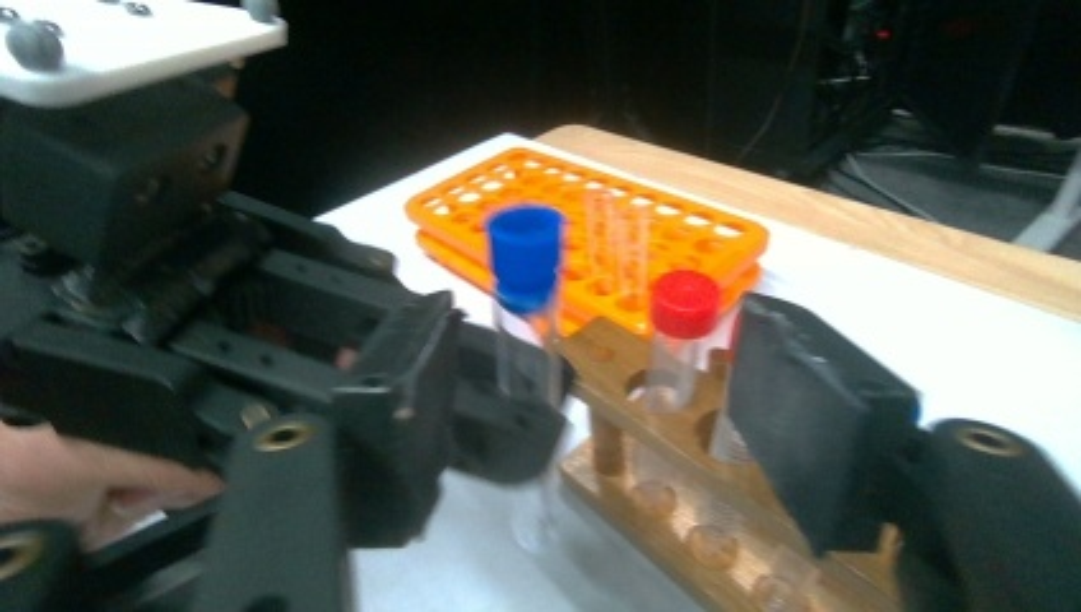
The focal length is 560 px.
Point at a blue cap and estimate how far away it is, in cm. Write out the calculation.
Position in the image: (523, 225)
Endpoints: (525, 205), (525, 312)
Span in pixels = 312 - 205 = 107 px
Physical span ≈ 2.2 cm
Distance from the camera = focal length · physical span / span in pixels = 560 · 2.2 / 107 = 11.5 cm
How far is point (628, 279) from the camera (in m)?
0.30
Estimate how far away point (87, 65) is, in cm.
9.2
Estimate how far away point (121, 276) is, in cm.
12.2
